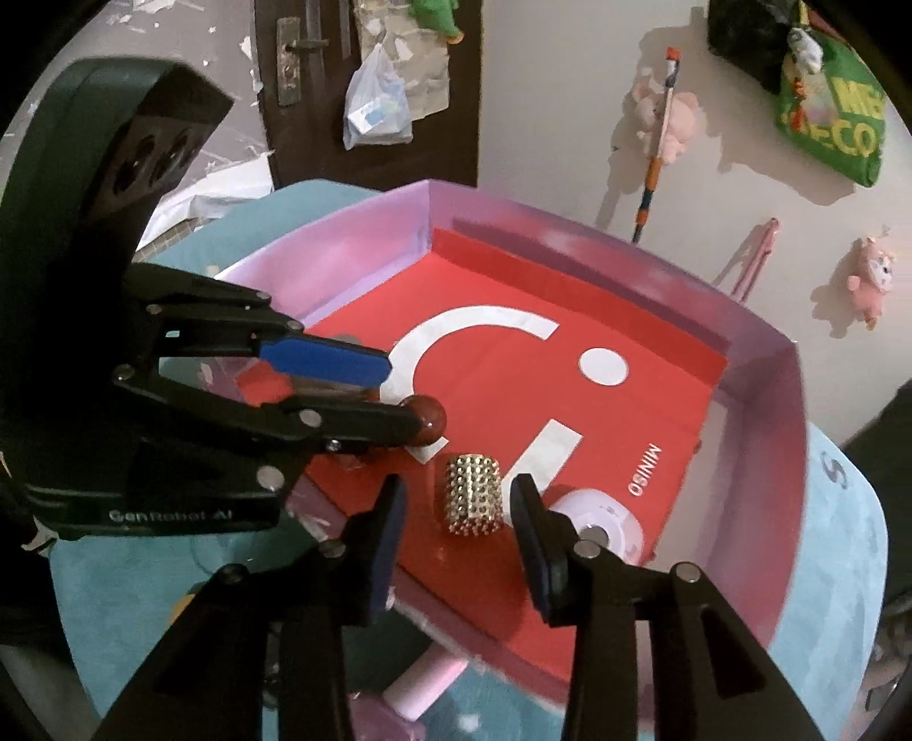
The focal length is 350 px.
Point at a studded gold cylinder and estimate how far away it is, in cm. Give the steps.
Position in the image: (473, 496)
Edge pixels: (474, 454), (474, 535)
Size in the image = 535 − 454 = 81 px
Actual size ≈ 3.4 cm
Distance from the camera = focal length × actual size ÷ size in the image = 350 × 3.4 ÷ 81 = 14.7 cm
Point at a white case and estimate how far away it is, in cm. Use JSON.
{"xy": [599, 519], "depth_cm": 12.7}
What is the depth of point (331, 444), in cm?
10.7
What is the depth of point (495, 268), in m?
0.262
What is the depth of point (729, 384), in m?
0.192
